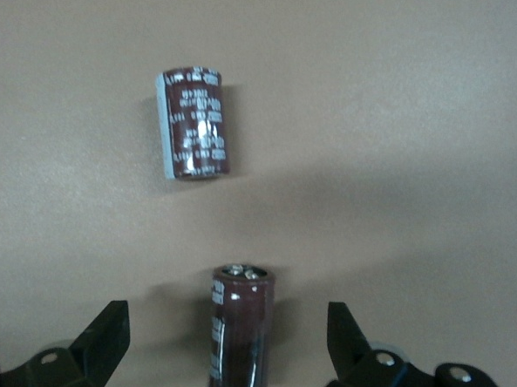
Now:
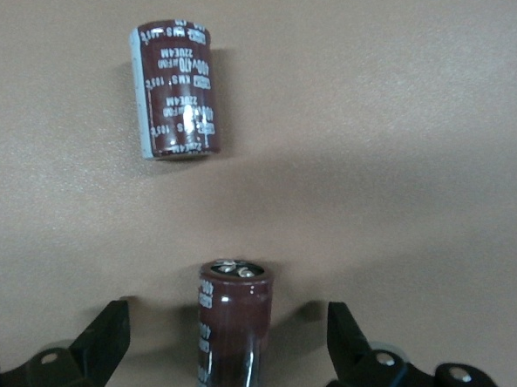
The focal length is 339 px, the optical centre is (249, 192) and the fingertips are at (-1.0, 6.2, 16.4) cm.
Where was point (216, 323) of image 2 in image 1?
[226, 317]
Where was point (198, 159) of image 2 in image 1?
[211, 178]
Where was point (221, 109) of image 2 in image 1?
[230, 135]
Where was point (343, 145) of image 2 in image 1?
[335, 165]
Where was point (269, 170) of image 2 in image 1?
[271, 187]
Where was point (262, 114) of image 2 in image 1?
[265, 140]
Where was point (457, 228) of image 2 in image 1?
[436, 237]
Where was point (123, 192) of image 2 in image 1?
[146, 206]
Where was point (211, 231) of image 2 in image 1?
[221, 240]
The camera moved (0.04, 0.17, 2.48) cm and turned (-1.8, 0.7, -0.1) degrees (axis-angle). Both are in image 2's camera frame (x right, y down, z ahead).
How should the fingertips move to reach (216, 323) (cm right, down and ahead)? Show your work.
Same point in image 1: (226, 317)
Lens distortion: small
Corrected for the turn = (226, 317) rotated by (1.8, -0.7, 0.1) degrees = (222, 305)
Shift in y = 305 − 323 = -18 px
Pixels from centre = 305 − 192 = 113 px
Depth = (focal length × move down − pixels from centre × move ahead) / shift = (339 × 0.17 − 113 × 2.48) / (-18) = (57.63 − 280.24) / (-18) = -222.61 / (-18) = 12.4 cm
Right of the camera = (x − centre x) × depth / focal length = (216 − 249) × 12.4 / 339 = -1.2 cm
Down from the camera = (y − centre y) × depth / focal length = (323 − 192) × 12.4 / 339 = 4.8 cm
Offset = (right, down, depth) − fingertips = (-1.2, 4.8, 12.4) − (-1.0, 6.2, 16.4) = (-0.2, -1.4, -4.0) cm
Between the fingers? no
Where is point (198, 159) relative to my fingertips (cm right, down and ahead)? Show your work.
Same point in image 1: (211, 178)
Lens distortion: small
Corrected for the turn = (211, 178) rotated by (1.8, -0.7, 0.1) degrees = (207, 167)
Shift in x = 207 − 198 = 9 px, too small to triangulate
Depth by eye ≈ 14.6 cm
Right of the camera = (x − centre x) × depth / focal length = (198 − 249) × 14.6 / 339 = -2.2 cm
Down from the camera = (y − centre y) × depth / focal length = (159 − 192) × 14.6 / 339 = -1.4 cm
Offset = (right, down, depth) − fingertips = (-2.2, -1.4, 14.6) − (-1.0, 6.2, 16.4) = (-1.2, -7.6, -1.8) cm
Between the fingers? no
